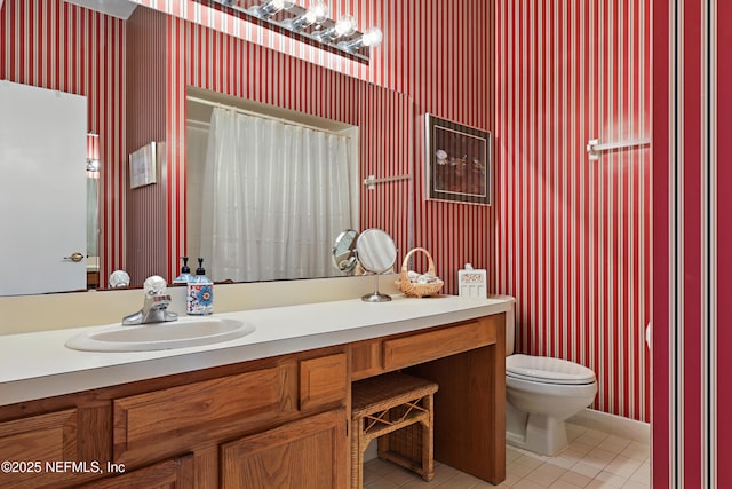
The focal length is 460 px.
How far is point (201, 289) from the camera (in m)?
1.60
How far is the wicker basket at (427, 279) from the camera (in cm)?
226.1
